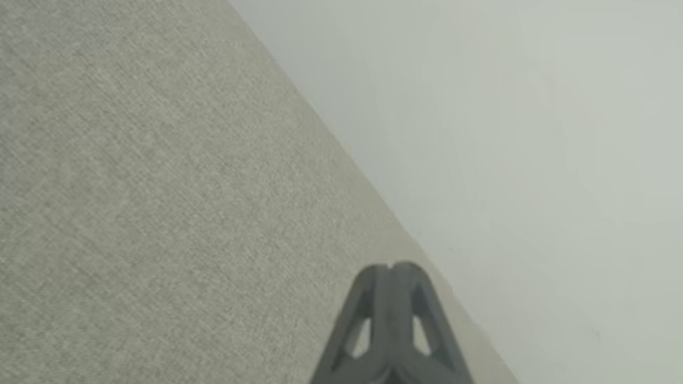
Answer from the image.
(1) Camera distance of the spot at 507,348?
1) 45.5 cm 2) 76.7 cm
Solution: 2
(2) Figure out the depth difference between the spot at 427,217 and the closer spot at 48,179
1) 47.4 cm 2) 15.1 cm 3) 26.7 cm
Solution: 1
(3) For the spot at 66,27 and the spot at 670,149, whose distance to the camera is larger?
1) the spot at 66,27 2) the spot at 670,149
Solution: 2
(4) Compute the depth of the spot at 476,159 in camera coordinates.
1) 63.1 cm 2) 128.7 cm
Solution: 1
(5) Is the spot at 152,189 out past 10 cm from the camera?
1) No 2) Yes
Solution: 2
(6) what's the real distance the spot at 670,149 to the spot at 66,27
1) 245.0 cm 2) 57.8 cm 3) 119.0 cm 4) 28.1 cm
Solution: 2
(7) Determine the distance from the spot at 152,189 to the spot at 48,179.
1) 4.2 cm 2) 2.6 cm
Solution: 1
